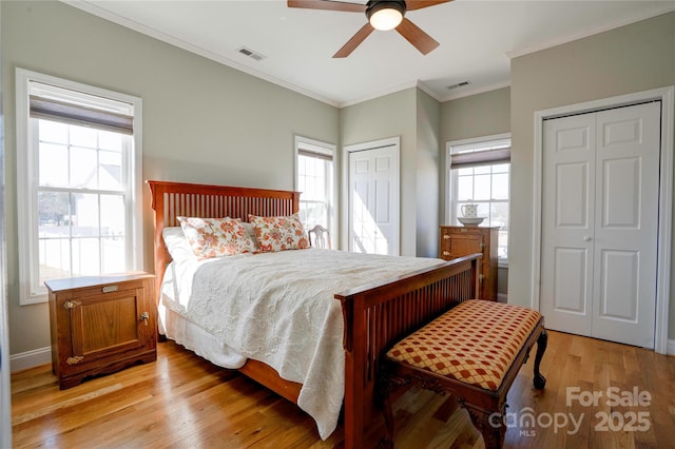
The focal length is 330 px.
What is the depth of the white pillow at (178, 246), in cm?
284.4
